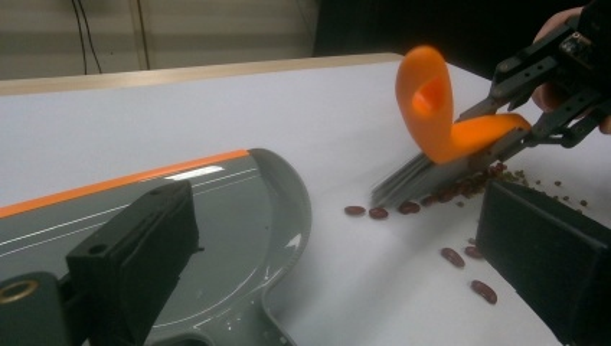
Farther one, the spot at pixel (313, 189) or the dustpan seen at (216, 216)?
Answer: spot at pixel (313, 189)
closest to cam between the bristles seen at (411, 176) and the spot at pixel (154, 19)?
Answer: bristles seen at (411, 176)
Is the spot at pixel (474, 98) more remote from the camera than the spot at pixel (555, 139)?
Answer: yes
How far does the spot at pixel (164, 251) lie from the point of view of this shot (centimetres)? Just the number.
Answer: 7.3
